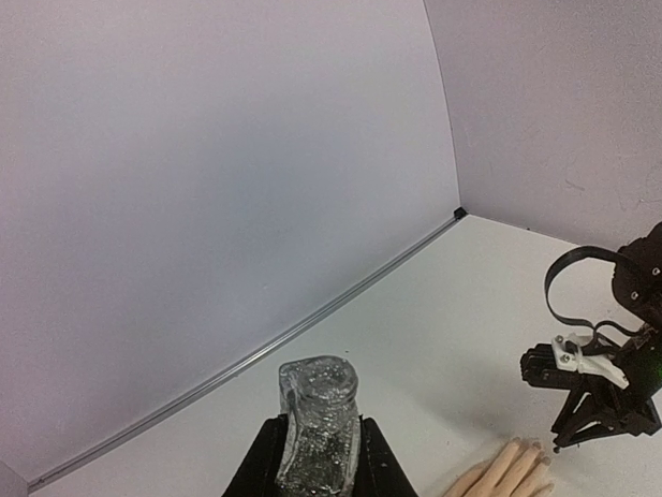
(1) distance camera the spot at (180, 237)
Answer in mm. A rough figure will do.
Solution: The camera is 514 millimeters from the spot at (180, 237).
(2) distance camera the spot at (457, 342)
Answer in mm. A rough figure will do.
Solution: The camera is 519 millimeters from the spot at (457, 342).
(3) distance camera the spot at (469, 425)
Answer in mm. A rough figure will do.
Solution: The camera is 394 millimeters from the spot at (469, 425).
